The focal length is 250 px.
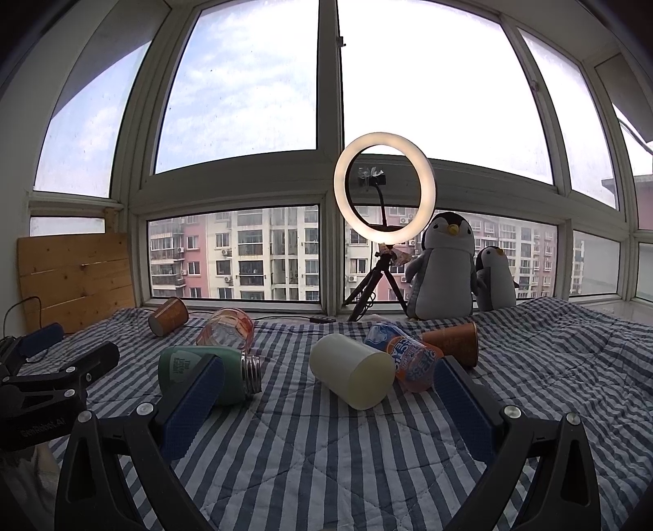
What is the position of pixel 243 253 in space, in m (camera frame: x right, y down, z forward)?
(-0.251, -0.091, 0.724)

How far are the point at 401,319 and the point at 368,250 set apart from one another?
0.680 feet

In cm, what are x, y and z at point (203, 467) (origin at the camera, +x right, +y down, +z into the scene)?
(-11.0, 16.2, 15.7)

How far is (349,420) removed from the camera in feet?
0.801

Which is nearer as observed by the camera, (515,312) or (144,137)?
(515,312)

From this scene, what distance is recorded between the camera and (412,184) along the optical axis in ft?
1.909

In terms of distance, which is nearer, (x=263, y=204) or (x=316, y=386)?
(x=316, y=386)

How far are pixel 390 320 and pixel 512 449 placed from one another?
0.595 meters

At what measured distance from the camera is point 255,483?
151 millimetres

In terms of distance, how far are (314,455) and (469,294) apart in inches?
21.49

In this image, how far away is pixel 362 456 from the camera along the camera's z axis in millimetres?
187

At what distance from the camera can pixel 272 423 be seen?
237 millimetres

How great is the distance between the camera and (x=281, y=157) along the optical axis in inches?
24.11

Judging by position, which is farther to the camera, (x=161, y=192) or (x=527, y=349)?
(x=161, y=192)

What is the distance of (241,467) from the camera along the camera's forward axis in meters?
0.168

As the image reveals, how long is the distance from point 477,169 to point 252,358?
761 mm

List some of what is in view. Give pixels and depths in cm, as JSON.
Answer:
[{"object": "blue-orange printed cup", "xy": [412, 360], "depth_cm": 27.7}, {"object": "cream cup", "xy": [352, 370], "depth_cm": 24.8}, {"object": "tripod", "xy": [384, 196], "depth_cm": 59.0}]

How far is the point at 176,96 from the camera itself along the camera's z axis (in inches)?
23.81
